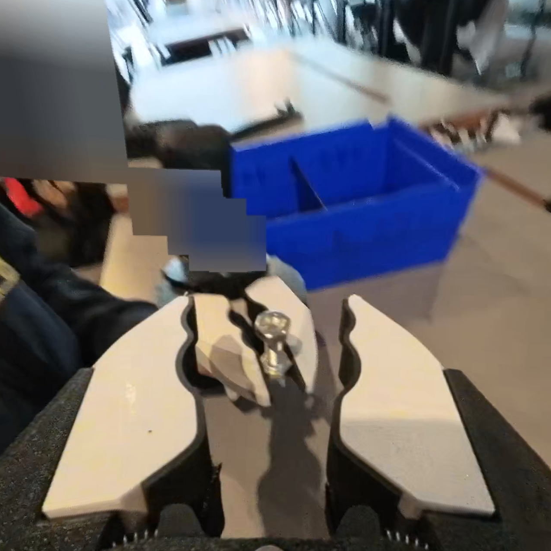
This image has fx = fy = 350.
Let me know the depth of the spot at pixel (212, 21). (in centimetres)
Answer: about 296.2 centimetres
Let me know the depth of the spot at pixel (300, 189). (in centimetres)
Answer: about 51.3 centimetres
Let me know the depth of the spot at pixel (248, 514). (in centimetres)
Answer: about 21.9 centimetres
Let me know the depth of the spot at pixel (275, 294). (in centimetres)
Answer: about 21.2 centimetres
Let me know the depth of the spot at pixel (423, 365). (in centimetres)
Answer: about 8.9 centimetres
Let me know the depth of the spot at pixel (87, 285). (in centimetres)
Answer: about 34.1 centimetres
